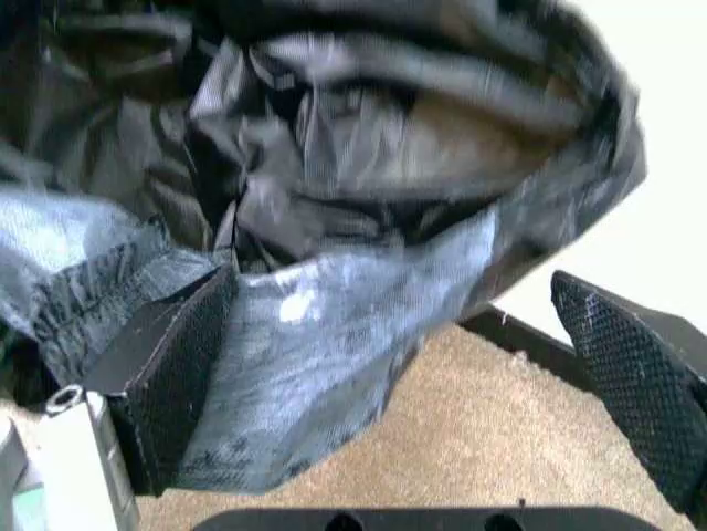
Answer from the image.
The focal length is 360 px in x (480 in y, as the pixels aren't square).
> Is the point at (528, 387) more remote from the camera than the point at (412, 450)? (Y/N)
Y.
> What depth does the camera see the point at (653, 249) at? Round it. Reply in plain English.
From the lens, the point at (653, 249) is about 43 centimetres away.
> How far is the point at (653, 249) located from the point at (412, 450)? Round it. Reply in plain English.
The distance from the point at (653, 249) to the point at (412, 450) is 35 centimetres.
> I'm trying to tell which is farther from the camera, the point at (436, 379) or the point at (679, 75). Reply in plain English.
Between the point at (436, 379) and the point at (679, 75), the greater distance from the camera belongs to the point at (436, 379).
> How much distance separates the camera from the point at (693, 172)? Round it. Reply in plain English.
Measured from the camera, the point at (693, 172) is 38 centimetres away.
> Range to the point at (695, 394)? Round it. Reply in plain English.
The point at (695, 394) lies at roughly 7 centimetres from the camera.
